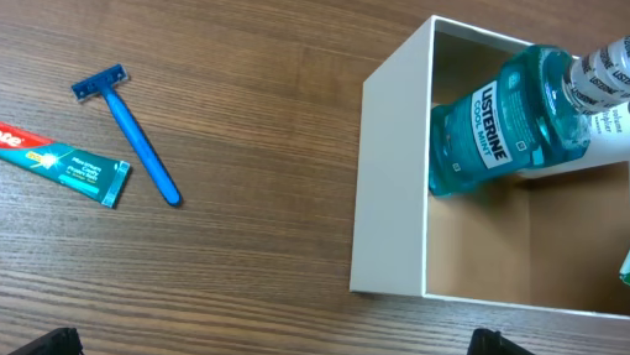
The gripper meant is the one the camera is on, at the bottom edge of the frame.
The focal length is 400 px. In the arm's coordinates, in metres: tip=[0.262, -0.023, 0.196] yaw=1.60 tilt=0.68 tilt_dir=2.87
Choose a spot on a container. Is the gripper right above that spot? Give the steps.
Container: at (389, 168)
Spot straight below the gripper: (207, 302)
Offset right in the image: about 0.120 m
Offset up in the image: about 0.095 m
Image right, in the arm's axes = (cos(yaw), sin(yaw)) = (cos(1.60), sin(1.60)) = (-0.029, 1.000)
Image up, in the arm's axes = (-sin(yaw), cos(yaw)) = (-1.000, -0.029)
Move = offset right * image right + offset up * image up = 0.120 * (-0.029, 1.000) + 0.095 * (-1.000, -0.029) = (-0.098, 0.117) m
New position = tip + move = (0.262, -0.023) + (-0.098, 0.117) = (0.164, 0.094) m
Length of the move = sqrt((-0.098)^2 + 0.117^2) = 0.153 m
Lined up (within 0.02 m)? 0.153 >= 0.02, so no
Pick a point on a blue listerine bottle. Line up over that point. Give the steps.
Blue listerine bottle: at (498, 119)
Spot straight below the gripper: (207, 302)
Offset right in the image: about 0.174 m
Offset up in the image: about 0.120 m
Image right, in the arm's axes = (cos(yaw), sin(yaw)) = (cos(1.60), sin(1.60)) = (-0.029, 1.000)
Image up, in the arm's axes = (-sin(yaw), cos(yaw)) = (-1.000, -0.029)
Move = offset right * image right + offset up * image up = 0.174 * (-0.029, 1.000) + 0.120 * (-1.000, -0.029) = (-0.125, 0.171) m
New position = tip + move = (0.262, -0.023) + (-0.125, 0.171) = (0.137, 0.148) m
Length of the move = sqrt((-0.125)^2 + 0.171^2) = 0.212 m
Lined up before the move (within 0.02 m)? 0.212 >= 0.02, so no
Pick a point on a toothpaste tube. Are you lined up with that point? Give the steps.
Toothpaste tube: at (10, 139)
Spot straight below the gripper: (207, 302)
Offset right in the image: about -0.138 m
Offset up in the image: about 0.108 m
Image right, in the arm's axes = (cos(yaw), sin(yaw)) = (cos(1.60), sin(1.60)) = (-0.029, 1.000)
Image up, in the arm's axes = (-sin(yaw), cos(yaw)) = (-1.000, -0.029)
Move = offset right * image right + offset up * image up = -0.138 * (-0.029, 1.000) + 0.108 * (-1.000, -0.029) = (-0.104, -0.141) m
New position = tip + move = (0.262, -0.023) + (-0.104, -0.141) = (0.158, -0.164) m
Length of the move = sqrt((-0.104)^2 + (-0.141)^2) = 0.175 m
Lined up (within 0.02 m)? 0.175 >= 0.02, so no
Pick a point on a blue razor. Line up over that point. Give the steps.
Blue razor: at (134, 130)
Spot straight below the gripper: (207, 302)
Offset right in the image: about -0.059 m
Offset up in the image: about 0.122 m
Image right, in the arm's axes = (cos(yaw), sin(yaw)) = (cos(1.60), sin(1.60)) = (-0.029, 1.000)
Image up, in the arm's axes = (-sin(yaw), cos(yaw)) = (-1.000, -0.029)
Move = offset right * image right + offset up * image up = -0.059 * (-0.029, 1.000) + 0.122 * (-1.000, -0.029) = (-0.120, -0.063) m
New position = tip + move = (0.262, -0.023) + (-0.120, -0.063) = (0.142, -0.086) m
Length of the move = sqrt((-0.120)^2 + (-0.063)^2) = 0.136 m
Lined up before the move (within 0.02 m)? 0.136 >= 0.02, so no
